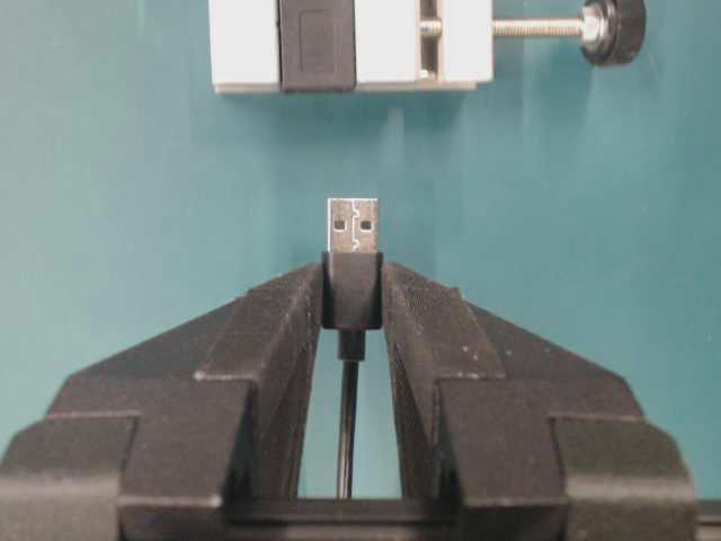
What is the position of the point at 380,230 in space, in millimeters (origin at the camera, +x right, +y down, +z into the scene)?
(6, -13, 194)

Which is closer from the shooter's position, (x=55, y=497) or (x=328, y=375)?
(x=55, y=497)

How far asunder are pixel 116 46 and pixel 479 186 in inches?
3.86

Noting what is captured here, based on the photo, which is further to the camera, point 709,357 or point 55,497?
point 709,357

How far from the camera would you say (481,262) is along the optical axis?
19.8 cm

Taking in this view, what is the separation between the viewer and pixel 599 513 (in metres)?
0.067

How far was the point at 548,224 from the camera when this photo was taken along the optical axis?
199 millimetres

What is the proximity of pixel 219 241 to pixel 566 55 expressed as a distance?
104 millimetres

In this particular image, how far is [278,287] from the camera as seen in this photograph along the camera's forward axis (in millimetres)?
129

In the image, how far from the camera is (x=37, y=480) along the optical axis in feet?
0.219

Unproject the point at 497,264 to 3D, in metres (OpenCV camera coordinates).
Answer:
(0.038, -0.005, 0.199)

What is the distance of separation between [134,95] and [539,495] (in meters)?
0.149

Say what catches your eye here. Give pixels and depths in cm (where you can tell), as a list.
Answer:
- USB cable (350, 241)
- white female connector (385, 43): 15.9 cm

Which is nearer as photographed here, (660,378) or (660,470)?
(660,470)

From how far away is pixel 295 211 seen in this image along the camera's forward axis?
0.190m

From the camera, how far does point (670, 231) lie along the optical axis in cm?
20.4

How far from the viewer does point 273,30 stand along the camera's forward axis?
0.156 meters

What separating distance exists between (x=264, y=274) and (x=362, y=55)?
6.2 cm
